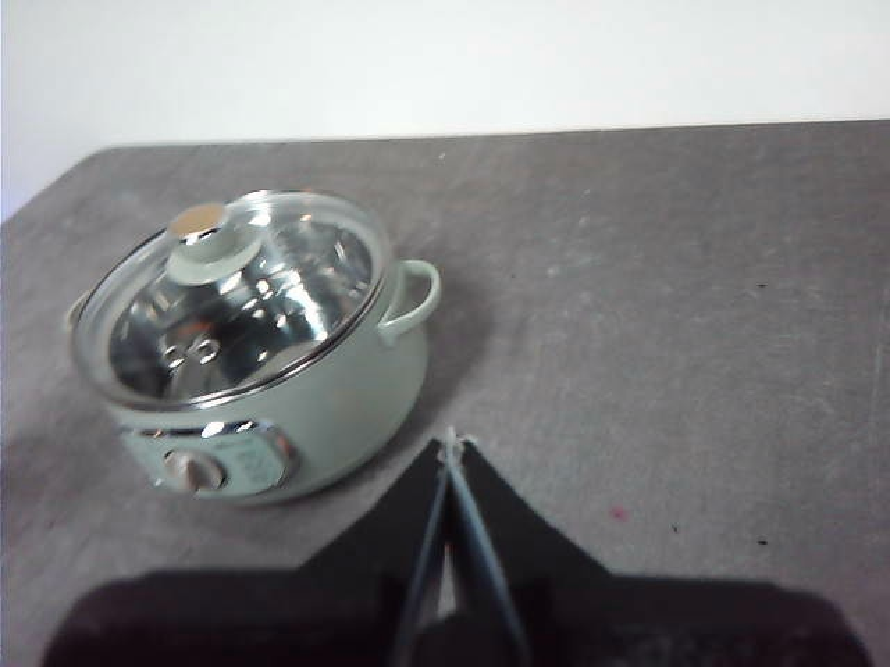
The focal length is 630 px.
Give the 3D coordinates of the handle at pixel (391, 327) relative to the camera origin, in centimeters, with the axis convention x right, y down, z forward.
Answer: -4.4, -0.3, 42.7
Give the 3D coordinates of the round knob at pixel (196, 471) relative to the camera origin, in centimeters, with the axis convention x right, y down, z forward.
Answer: -16.6, 9.0, 40.2
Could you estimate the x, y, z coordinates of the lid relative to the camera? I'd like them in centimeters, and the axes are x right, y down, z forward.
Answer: -18.9, -2.2, 51.4
